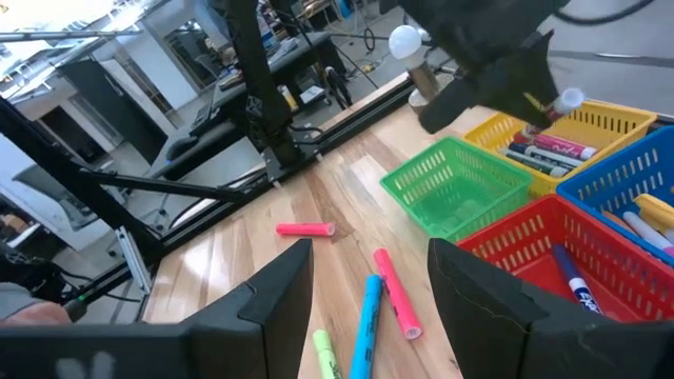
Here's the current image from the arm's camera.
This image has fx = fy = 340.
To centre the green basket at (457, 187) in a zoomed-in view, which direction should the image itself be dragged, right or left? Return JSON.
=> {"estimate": "left"}
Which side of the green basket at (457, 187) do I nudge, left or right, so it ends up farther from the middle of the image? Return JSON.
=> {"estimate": "left"}
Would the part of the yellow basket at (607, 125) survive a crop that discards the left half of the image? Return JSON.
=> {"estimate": "yes"}
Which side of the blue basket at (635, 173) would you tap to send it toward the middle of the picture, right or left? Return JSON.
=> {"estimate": "right"}
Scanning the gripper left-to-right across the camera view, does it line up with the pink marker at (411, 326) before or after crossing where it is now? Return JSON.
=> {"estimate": "after"}
